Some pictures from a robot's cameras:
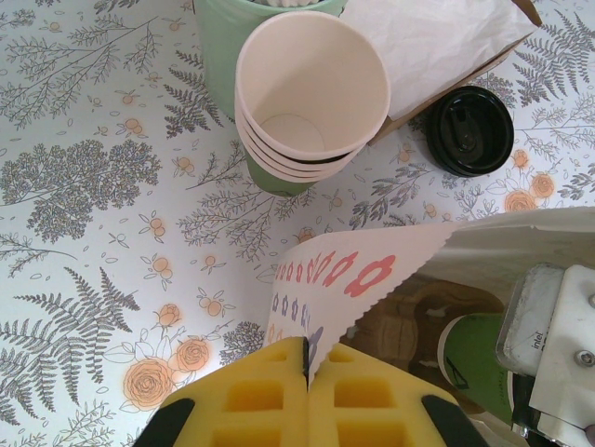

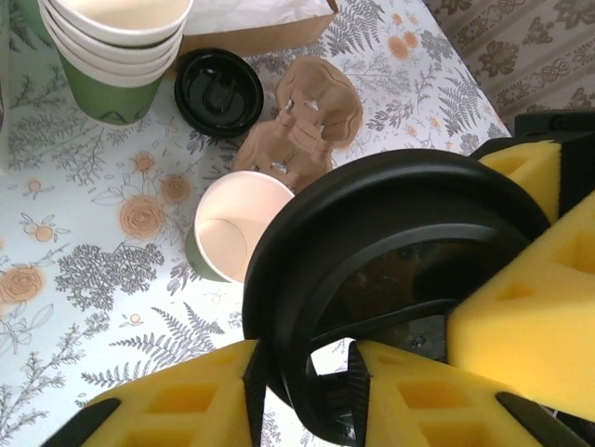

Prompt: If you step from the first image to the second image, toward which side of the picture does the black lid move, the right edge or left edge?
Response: Left edge

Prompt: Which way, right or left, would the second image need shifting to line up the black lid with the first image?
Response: Right

